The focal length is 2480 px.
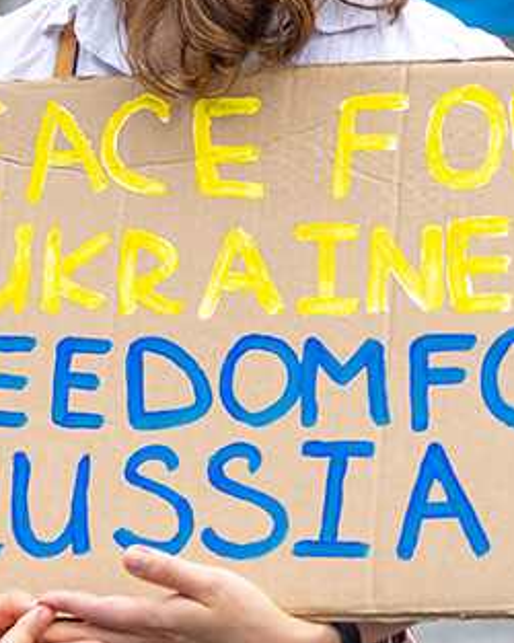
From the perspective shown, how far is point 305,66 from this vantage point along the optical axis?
6.76ft

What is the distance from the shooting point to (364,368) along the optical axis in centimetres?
200

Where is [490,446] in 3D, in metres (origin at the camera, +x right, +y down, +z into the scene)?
(0.18, 0.10, 1.97)

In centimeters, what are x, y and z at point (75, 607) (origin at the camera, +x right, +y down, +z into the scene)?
(-14, 22, 195)

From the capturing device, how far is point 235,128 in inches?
80.8

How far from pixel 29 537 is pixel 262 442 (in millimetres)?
200

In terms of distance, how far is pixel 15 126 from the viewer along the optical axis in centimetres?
208

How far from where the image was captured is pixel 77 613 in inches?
76.8

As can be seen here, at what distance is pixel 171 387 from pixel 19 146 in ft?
0.82

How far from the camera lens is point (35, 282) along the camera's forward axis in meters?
2.04

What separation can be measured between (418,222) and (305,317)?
121 mm

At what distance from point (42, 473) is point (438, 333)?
0.34 metres

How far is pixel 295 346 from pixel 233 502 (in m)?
0.14

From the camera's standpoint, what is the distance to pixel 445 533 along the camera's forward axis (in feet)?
6.44

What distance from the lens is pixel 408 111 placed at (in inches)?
80.4

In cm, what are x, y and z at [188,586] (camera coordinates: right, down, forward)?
(-5, 20, 192)

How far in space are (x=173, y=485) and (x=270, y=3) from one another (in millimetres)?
415

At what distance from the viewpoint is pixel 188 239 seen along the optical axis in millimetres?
2033
